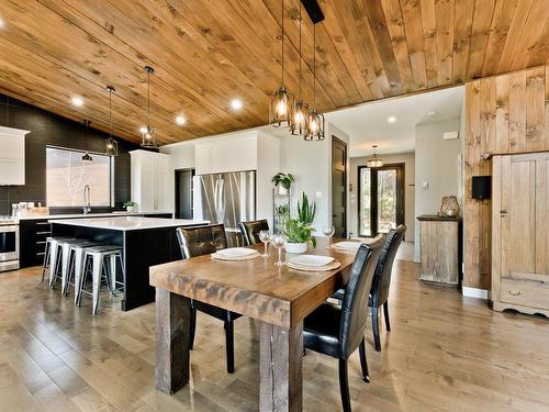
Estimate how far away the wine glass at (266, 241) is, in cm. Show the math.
Endpoints: (261, 230), (267, 256)
Actual span ≈ 18.6 cm
Span in pixels = √((267 - 261)² + (256 - 230)²) = 27 px
Focal length ≈ 270 px
Distance from the camera = focal length · actual span / span in pixels = 270 · 18.6 / 27 = 186.0 cm
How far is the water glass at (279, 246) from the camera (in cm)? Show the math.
Endpoints: (276, 234), (283, 265)
Actual span ≈ 21.0 cm
Span in pixels = √((283 - 276)² + (265 - 234)²) = 32 px
Distance from the camera = focal length · actual span / span in pixels = 270 · 21.0 / 32 = 177.2 cm
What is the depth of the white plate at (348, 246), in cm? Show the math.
Endpoints: (333, 245), (360, 245)
Actual span ≈ 23.2 cm
Span in pixels = 360 - 333 = 27 px
Distance from the camera = focal length · actual span / span in pixels = 270 · 23.2 / 27 = 232.0 cm
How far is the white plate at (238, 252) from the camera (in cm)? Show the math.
Endpoints: (211, 255), (259, 253)
Actual span ≈ 34.9 cm
Span in pixels = √((259 - 211)² + (255 - 253)²) = 48 px
Distance from the camera = focal length · actual span / span in pixels = 270 · 34.9 / 48 = 196.3 cm
